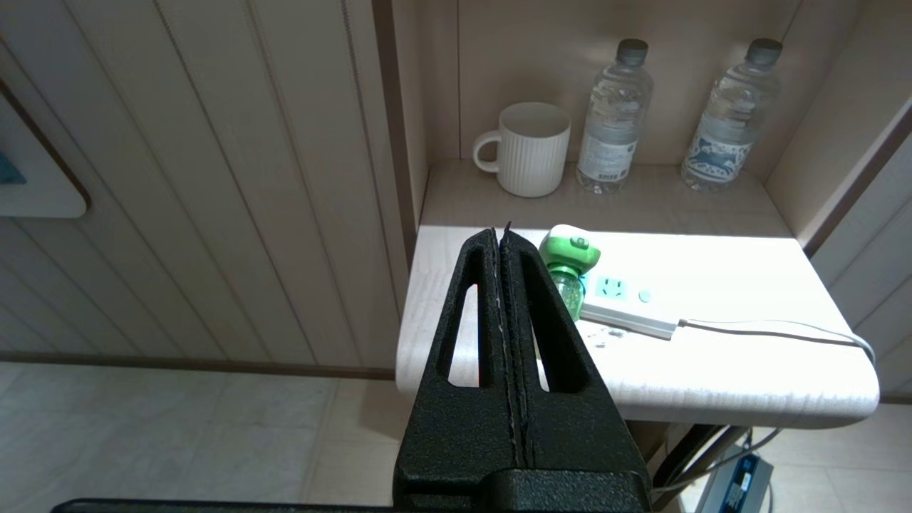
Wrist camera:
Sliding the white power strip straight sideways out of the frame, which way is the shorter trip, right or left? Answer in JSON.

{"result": "right"}

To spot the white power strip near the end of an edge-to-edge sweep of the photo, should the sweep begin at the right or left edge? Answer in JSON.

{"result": "left"}

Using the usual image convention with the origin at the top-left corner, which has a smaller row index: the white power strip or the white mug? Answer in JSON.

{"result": "the white mug"}

